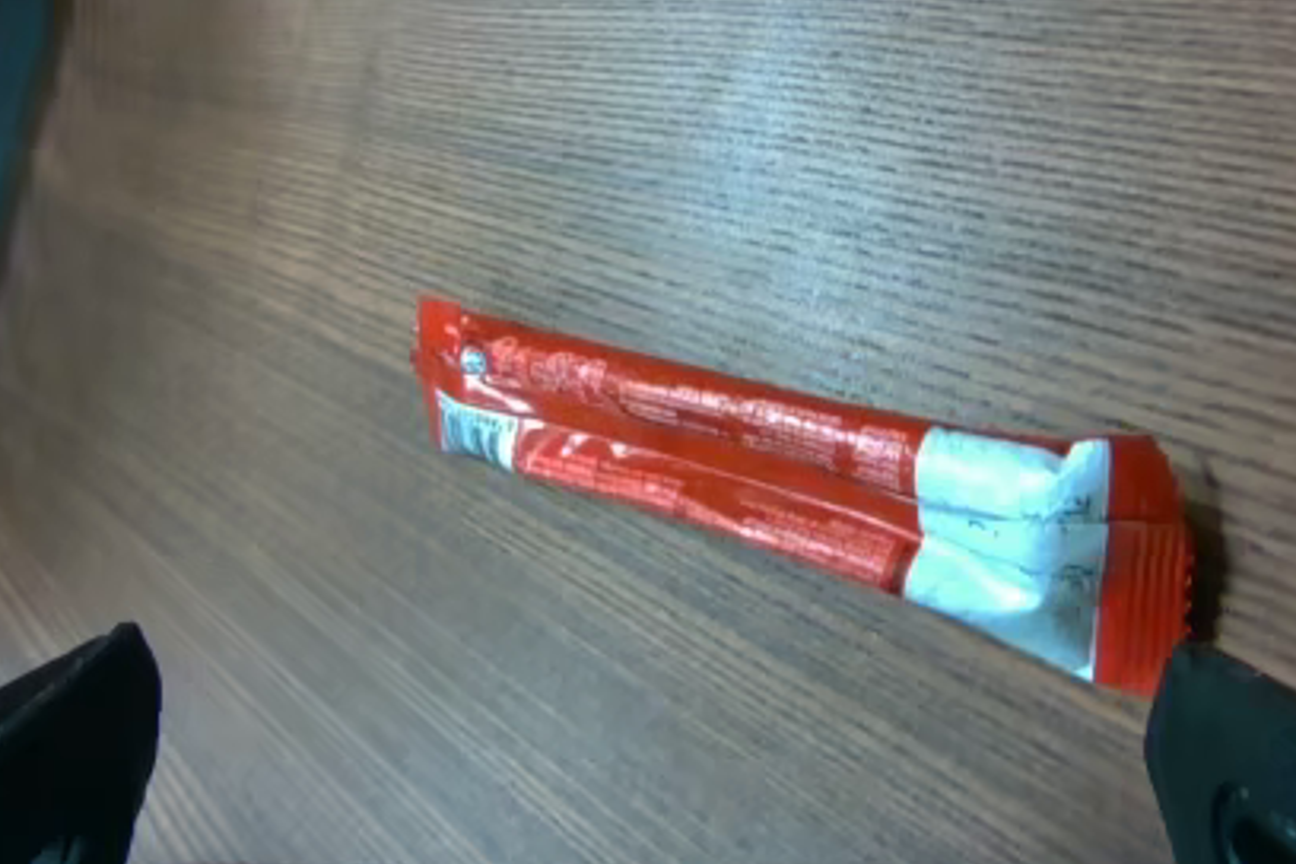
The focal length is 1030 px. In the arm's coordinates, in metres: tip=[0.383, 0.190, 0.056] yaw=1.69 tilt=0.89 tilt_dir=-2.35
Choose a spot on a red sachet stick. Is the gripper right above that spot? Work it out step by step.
Red sachet stick: at (795, 471)
Spot straight below the gripper: (946, 640)
Gap right in the picture ≈ -0.016 m
Gap up in the picture ≈ 0.024 m
Picture right, in the arm's axes = (cos(yaw), sin(yaw)) = (cos(1.69), sin(1.69)) = (-0.119, 0.993)
Picture up, in the arm's axes = (-sin(yaw), cos(yaw)) = (-0.993, -0.119)
Move = gap right × picture right + gap up × picture up = -0.016 × (-0.119, 0.993) + 0.024 × (-0.993, -0.119) = (-0.022, -0.019) m
New position = tip + move = (0.383, 0.190) + (-0.022, -0.019) = (0.361, 0.171) m
Length of the move = √((-0.022)² + (-0.019)²) = 0.029 m
Lined up (within 0.02 m)? 0.029 ≥ 0.02, so no
